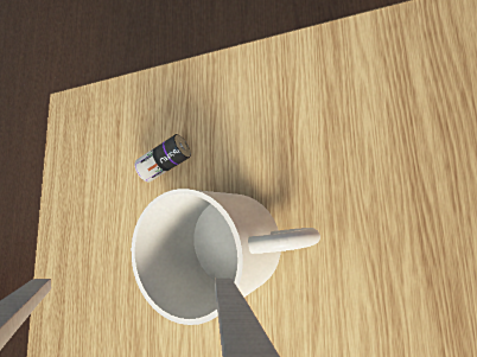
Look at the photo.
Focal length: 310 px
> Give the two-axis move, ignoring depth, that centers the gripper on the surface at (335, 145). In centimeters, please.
Right by 13.2 centimeters, up by 4.7 centimeters.
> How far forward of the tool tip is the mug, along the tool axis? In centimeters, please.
Approx. 14.7 centimeters.
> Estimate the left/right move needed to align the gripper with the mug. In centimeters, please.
Right by 3.4 centimeters.
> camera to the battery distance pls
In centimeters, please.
Approx. 28.6 centimeters.
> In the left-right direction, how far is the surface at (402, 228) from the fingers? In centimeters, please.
Right by 16.5 centimeters.
